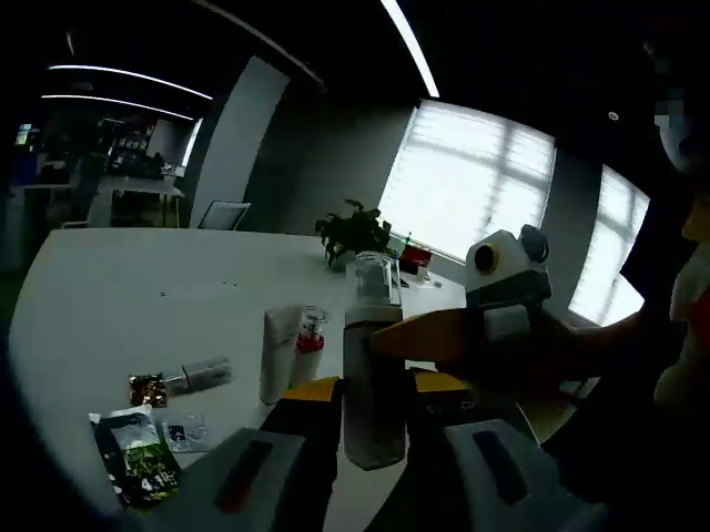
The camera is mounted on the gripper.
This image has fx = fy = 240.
Q1. Which is nearest the camera out of the white pump bottle at (373, 382) and pixel (213, 347)?
A1. The white pump bottle at (373, 382)

Q2. what depth is the red-banded pump bottle at (310, 346) at
A rough figure will do.
A2. 0.29 meters

Q3. How far off is the white tube at (275, 355) from whoever took this picture? A rough figure will do.
A3. 0.25 meters

Q4. What's the camera's distance to the potted plant at (355, 231)? A rough figure will do.
A4. 1.06 meters

